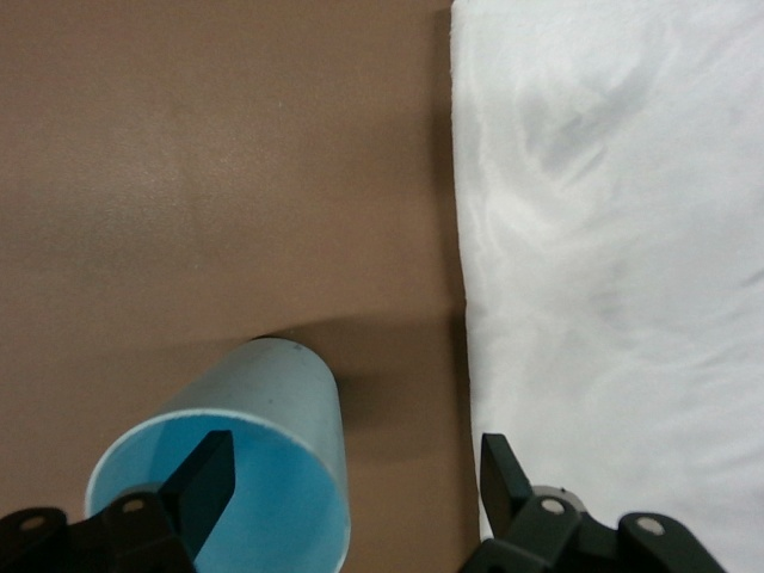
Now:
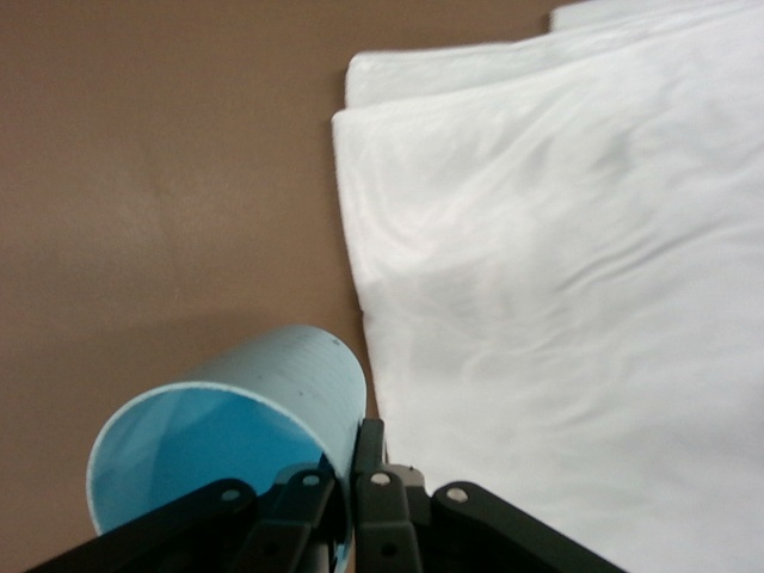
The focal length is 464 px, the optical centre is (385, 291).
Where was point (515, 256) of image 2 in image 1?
[691, 233]
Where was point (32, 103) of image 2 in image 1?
out of view
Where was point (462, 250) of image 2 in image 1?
[619, 220]
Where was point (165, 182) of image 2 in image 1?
[186, 93]
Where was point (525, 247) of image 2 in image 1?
[709, 221]
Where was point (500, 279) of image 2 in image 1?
[666, 266]
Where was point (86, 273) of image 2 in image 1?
[64, 228]
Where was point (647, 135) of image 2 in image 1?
out of view
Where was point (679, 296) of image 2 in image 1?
out of view
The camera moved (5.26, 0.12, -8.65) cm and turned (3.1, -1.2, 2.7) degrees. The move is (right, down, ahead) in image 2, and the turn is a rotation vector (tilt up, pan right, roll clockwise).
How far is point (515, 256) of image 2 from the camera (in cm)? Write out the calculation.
Match in image 1: (691, 233)
Lens distortion: small
With the camera's turn undone = (691, 233) rotated by (-3.1, 1.2, -2.7) degrees = (701, 243)
Shift in x = 701 - 515 = 186 px
Pixels from centre = 701 - 385 = 316 px
Depth = (focal length · move right - pixels from centre · move ahead) / shift = (464 · 5.26 - 316 · (-8.65)) / 186 = (2440.64 - (-2733.4)) / 186 = 5174.04 / 186 = 27.8 cm
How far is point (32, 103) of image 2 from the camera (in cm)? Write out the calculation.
Match in image 1: out of view, so can't triangulate
Depth ≈ 25.9 cm
